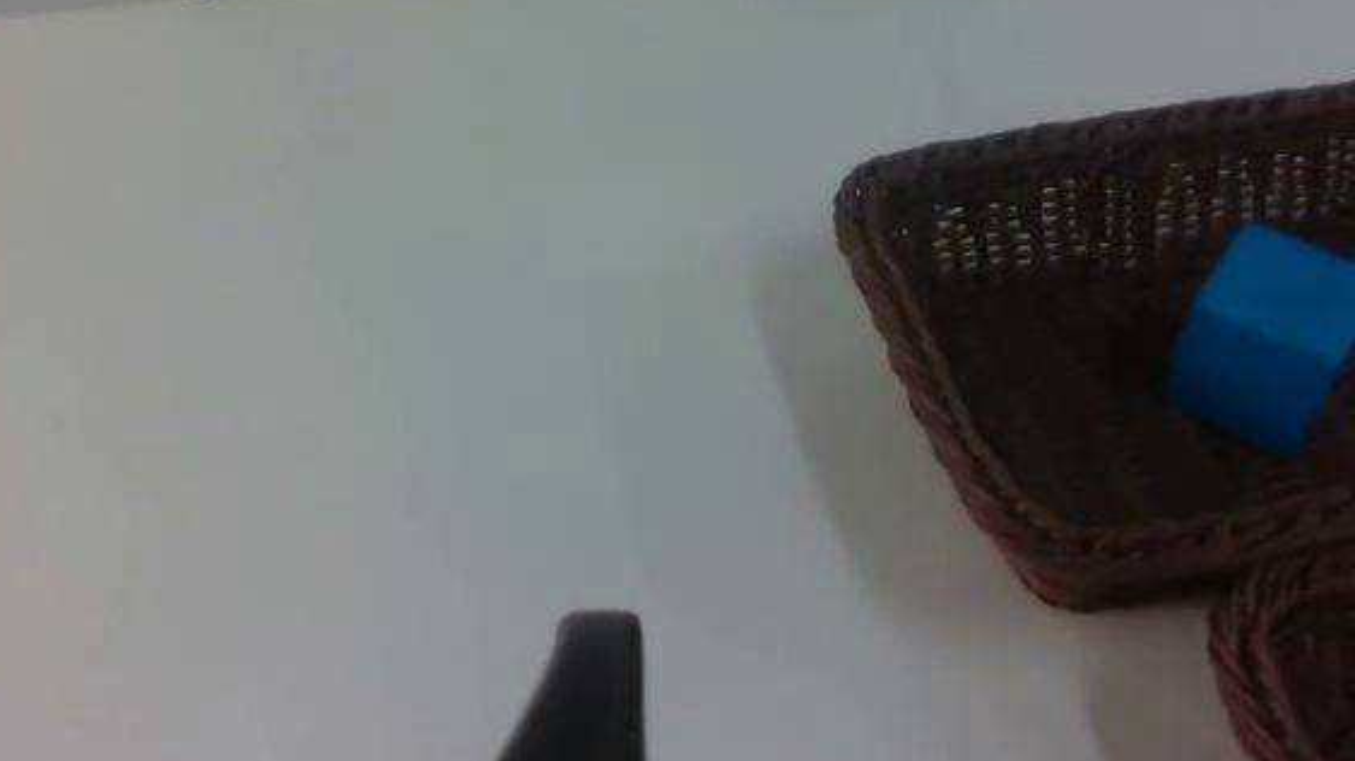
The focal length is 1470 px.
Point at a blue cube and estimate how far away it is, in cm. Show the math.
Location: (1267, 338)
Edges: (1225, 430), (1310, 245)
Size in pixels = sqrt((1310 - 1225)^2 + (430 - 245)^2) = 204 px
Real size ≈ 7.0 cm
Distance from the camera = focal length * real size / size in pixels = 1470 * 7.0 / 204 = 50.4 cm
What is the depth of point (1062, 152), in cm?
55.6
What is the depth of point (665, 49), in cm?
72.1
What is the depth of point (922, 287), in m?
0.569
